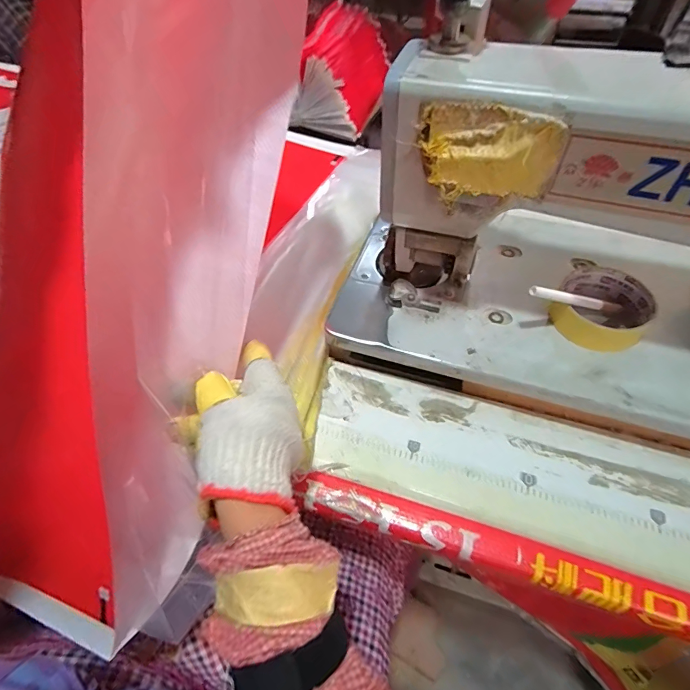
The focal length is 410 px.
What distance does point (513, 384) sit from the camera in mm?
360

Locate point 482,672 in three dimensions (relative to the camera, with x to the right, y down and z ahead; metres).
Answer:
(0.276, 0.656, 0.825)

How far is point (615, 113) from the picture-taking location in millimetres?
240

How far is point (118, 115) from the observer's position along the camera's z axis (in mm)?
243

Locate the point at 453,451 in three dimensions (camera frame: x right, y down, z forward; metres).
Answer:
(0.099, 0.097, 0.374)

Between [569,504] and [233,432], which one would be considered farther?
[569,504]

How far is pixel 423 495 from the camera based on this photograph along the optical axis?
350 millimetres

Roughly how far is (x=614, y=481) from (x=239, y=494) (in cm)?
31.6

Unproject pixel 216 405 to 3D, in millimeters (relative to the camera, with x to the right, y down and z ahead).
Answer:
(-86, 40, 275)

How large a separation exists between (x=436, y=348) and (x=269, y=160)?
21.1 cm

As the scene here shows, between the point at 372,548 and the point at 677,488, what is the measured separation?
0.318m

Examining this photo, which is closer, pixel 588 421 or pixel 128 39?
pixel 128 39

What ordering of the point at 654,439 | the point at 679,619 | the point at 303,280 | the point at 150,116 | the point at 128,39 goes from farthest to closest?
the point at 303,280, the point at 654,439, the point at 679,619, the point at 150,116, the point at 128,39

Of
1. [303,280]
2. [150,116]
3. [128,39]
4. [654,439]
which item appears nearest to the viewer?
[128,39]

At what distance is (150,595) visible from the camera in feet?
0.978

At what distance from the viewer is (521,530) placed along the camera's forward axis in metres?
0.329

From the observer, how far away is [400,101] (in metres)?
0.274

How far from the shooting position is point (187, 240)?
0.969 ft

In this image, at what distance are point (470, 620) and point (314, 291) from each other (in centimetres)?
89.0

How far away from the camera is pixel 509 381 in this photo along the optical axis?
36.0 cm

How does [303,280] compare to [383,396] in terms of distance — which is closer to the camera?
[383,396]

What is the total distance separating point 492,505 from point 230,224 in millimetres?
306

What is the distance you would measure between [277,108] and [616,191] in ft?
0.777
